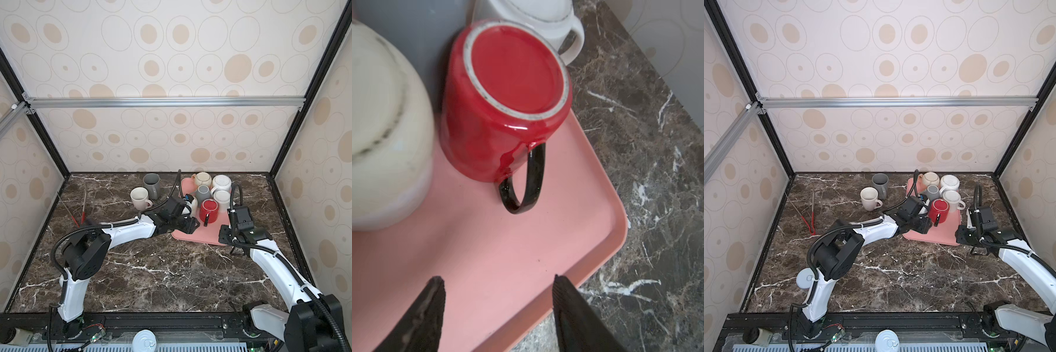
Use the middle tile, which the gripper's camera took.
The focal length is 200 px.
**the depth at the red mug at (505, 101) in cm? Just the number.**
11.0

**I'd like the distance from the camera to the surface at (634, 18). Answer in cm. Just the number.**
42.8

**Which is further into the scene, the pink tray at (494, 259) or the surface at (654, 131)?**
surface at (654, 131)

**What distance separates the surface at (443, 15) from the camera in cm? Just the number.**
11.5

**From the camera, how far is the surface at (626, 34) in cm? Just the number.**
37.4

